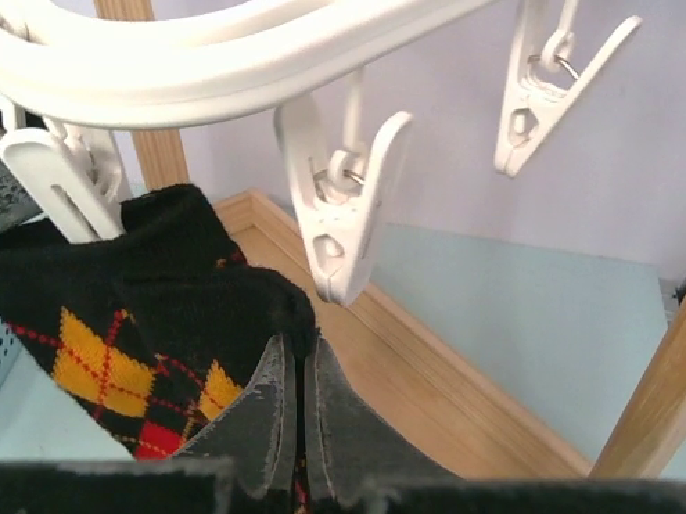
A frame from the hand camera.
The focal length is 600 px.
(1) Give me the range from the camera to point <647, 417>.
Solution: It's about 0.225 m away.
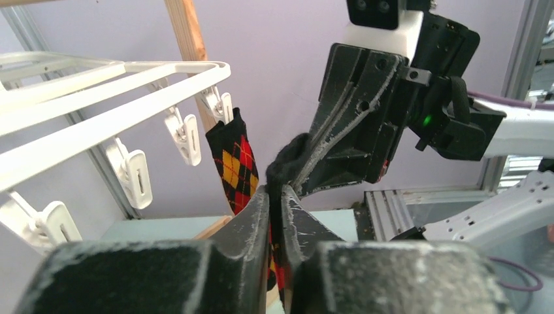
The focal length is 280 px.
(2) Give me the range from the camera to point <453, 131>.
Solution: It's about 0.282 m away.
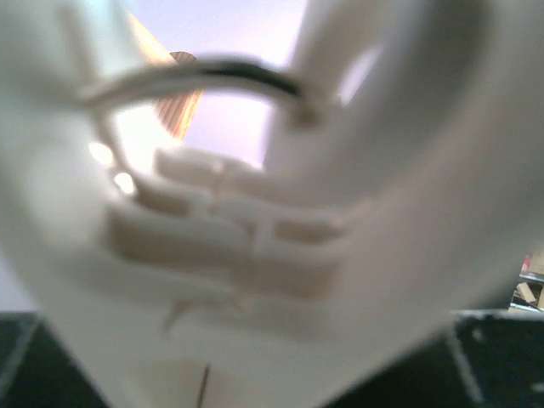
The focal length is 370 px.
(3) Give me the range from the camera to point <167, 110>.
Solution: It's about 0.294 m away.
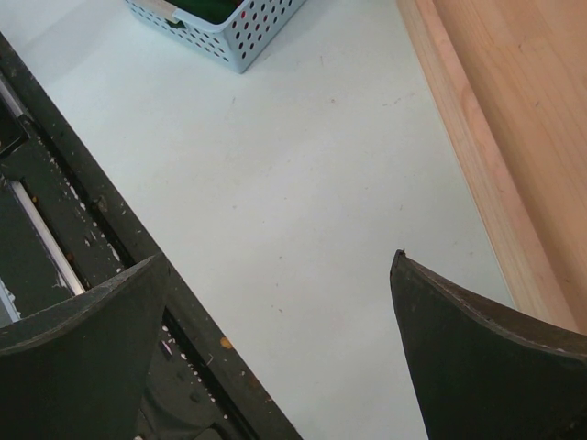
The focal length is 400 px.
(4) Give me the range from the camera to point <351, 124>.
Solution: It's about 0.429 m away.
